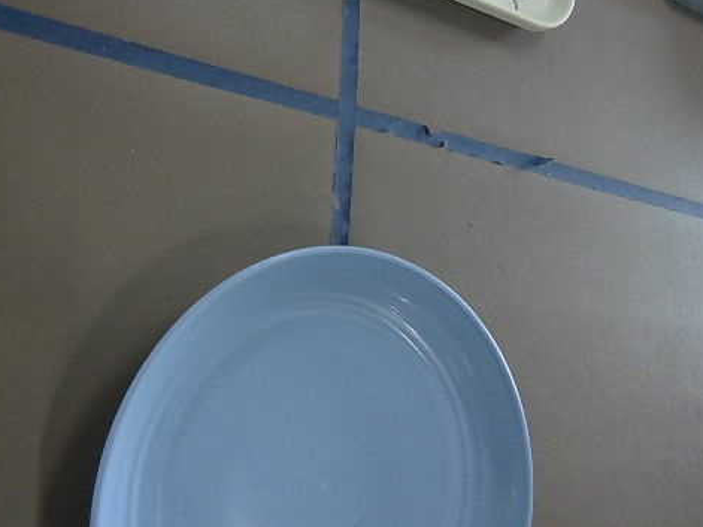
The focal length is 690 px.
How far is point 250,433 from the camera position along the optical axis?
0.281 metres

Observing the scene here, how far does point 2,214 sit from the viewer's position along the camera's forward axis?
240mm

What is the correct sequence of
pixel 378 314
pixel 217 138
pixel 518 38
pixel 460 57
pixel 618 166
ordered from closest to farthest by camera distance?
pixel 217 138, pixel 378 314, pixel 460 57, pixel 518 38, pixel 618 166

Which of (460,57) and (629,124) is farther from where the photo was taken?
(629,124)

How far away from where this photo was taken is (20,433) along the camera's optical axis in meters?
0.237

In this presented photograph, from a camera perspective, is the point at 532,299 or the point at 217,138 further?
the point at 532,299

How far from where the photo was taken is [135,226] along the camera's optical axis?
26.6 centimetres

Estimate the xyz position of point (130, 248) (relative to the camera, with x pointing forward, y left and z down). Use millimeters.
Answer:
(265, 85, -6)

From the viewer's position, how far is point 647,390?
1.409ft

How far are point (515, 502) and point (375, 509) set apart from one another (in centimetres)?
7.1

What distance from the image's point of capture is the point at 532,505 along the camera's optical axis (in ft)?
1.096

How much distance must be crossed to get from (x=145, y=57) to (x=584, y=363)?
286 mm

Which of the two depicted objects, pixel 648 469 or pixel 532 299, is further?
pixel 648 469

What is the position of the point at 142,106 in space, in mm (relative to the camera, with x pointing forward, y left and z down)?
(272, 84, -63)

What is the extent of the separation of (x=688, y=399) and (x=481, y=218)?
19.9cm

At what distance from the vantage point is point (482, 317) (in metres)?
0.363

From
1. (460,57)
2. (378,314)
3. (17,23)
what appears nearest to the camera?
(17,23)

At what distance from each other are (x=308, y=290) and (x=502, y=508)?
14.3 cm

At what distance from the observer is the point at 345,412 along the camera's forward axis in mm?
308

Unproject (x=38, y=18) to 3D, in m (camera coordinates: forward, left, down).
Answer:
(0.253, 0.118, -0.092)

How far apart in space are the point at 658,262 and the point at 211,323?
31.2 centimetres

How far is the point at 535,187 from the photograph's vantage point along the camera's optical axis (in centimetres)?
39.4
